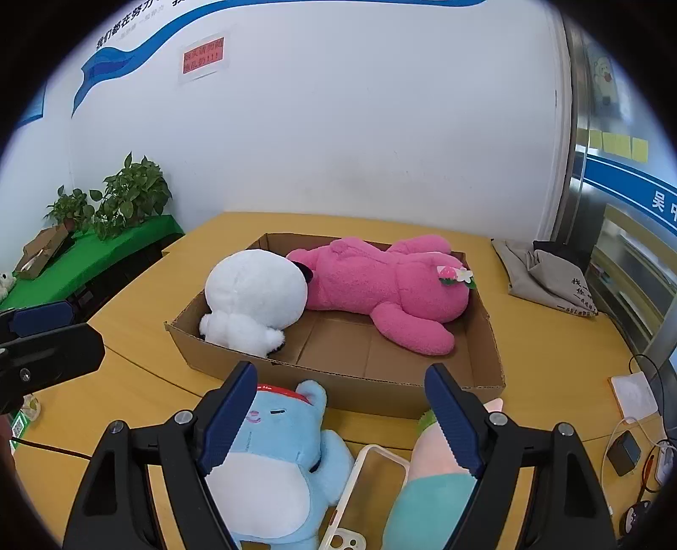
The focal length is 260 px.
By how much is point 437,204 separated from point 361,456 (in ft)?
2.786

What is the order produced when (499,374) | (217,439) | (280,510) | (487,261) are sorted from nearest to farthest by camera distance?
(217,439), (280,510), (499,374), (487,261)

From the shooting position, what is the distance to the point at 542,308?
49.3 cm

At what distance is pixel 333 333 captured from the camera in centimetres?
42.1

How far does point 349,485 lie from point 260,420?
0.346ft

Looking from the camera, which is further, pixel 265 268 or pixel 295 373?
pixel 265 268

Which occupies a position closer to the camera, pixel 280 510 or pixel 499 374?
pixel 280 510

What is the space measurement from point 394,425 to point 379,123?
0.856 m

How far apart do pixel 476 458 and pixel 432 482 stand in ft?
0.527

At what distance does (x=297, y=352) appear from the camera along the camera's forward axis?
1.251ft

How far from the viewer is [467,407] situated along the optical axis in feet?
0.245

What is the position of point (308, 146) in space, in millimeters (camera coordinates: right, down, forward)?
(-110, -467, 858)

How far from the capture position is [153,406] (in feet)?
0.906

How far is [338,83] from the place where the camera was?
71.7 centimetres

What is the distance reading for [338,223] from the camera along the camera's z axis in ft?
2.979

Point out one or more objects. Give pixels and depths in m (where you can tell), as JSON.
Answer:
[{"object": "teal-and-pink plush", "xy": [426, 486], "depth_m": 0.155}, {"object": "shallow cardboard box", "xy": [487, 372], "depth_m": 0.294}, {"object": "grey cloth bag", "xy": [547, 275], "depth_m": 0.514}, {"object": "pink plush", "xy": [381, 292], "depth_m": 0.412}, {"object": "clear phone case", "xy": [364, 495]}, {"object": "white plush", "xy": [254, 292], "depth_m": 0.343}]

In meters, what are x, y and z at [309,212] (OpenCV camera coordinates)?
(-0.113, -0.244, 0.990)

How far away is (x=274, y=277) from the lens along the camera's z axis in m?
0.362
